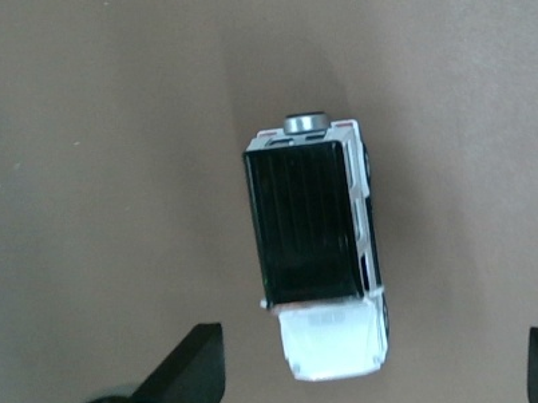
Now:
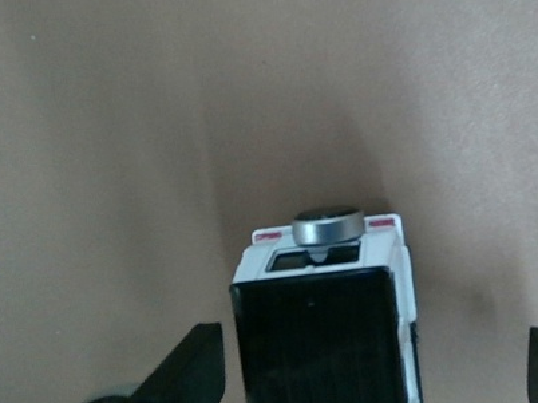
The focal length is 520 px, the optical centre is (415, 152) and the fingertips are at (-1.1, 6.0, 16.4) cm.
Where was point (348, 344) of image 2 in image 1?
[315, 188]
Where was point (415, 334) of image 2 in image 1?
[370, 206]
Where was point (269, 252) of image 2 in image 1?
[267, 138]
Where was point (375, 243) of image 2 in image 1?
[335, 132]
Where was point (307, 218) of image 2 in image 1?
[291, 116]
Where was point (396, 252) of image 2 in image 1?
[351, 138]
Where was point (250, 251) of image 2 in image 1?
[256, 139]
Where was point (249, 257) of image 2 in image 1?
[255, 142]
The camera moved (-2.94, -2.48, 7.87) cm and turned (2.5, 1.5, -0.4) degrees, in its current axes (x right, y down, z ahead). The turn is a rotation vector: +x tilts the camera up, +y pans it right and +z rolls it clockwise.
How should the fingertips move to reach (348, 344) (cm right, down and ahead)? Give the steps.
In image 1: (315, 188)
Lens distortion: small
Without the rotation = (315, 188) rotated by (-2.5, -1.5, 0.4) degrees = (300, 210)
Parallax in y = 210 - 344 = -134 px
Pixels from centre = 210 - 152 = 58 px
Depth = (focal length × move down - pixels from centre × move ahead) / parallax = (520 × (-2.48) - 58 × 7.87) / (-134) = (-1289.6 - 456.46) / (-134) = -1746.06 / (-134) = 13.0 cm
Right of the camera = (x - centre x) × depth / focal length = (348 - 415) × 13.0 / 520 = -1.7 cm
Down from the camera = (y - centre y) × depth / focal length = (344 - 152) × 13.0 / 520 = 4.8 cm
From the fingertips = (right, down, depth) - fingertips = (-1.7, 4.8, 13.0) - (-1.1, 6.0, 16.4) = (-0.6, -1.2, -3.4) cm
If I closed now, would that point be between the fingertips? maybe
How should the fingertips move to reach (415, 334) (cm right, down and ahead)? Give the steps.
In image 1: (370, 206)
Lens distortion: small
Without the rotation = (370, 206) rotated by (-2.5, -1.5, 0.4) degrees = (356, 229)
Parallax in y = 229 - 334 = -105 px
Pixels from centre = 229 - 152 = 77 px
Depth = (focal length × move down - pixels from centre × move ahead) / parallax = (520 × (-2.48) - 77 × 7.87) / (-105) = (-1289.6 - 605.99) / (-105) = -1895.59 / (-105) = 18.1 cm
Right of the camera = (x - centre x) × depth / focal length = (415 - 415) × 18.1 / 520 = 0.0 cm
Down from the camera = (y - centre y) × depth / focal length = (334 - 152) × 18.1 / 520 = 6.3 cm
From the fingertips = (right, down, depth) - fingertips = (0.0, 6.3, 18.1) - (-1.1, 6.0, 16.4) = (1.1, 0.3, 1.7) cm
If I closed now, would that point be between the fingertips? no
